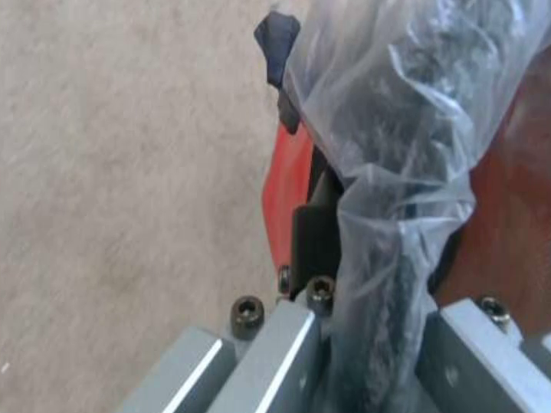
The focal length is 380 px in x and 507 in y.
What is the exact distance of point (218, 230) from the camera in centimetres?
41.7

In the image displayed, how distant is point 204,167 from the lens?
1.374 feet

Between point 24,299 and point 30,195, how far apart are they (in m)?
0.071

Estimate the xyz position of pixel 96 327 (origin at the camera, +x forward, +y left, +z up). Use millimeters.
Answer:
(365, 165, -84)

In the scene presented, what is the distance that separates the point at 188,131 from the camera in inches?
16.39

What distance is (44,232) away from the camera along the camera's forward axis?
1.197 ft

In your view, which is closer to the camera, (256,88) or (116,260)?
(116,260)

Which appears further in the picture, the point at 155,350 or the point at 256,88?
the point at 256,88

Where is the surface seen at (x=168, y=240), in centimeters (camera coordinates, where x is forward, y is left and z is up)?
(39.5, 10.8, -2.5)

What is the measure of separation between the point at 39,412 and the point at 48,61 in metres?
0.247

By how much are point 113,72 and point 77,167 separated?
8.1cm

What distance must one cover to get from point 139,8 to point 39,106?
0.126m

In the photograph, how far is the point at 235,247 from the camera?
42.2cm

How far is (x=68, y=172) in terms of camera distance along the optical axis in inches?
14.65

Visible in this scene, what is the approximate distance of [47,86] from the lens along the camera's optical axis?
1.242 ft

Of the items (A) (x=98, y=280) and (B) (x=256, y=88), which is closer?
(A) (x=98, y=280)

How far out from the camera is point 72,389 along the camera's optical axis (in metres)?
0.358
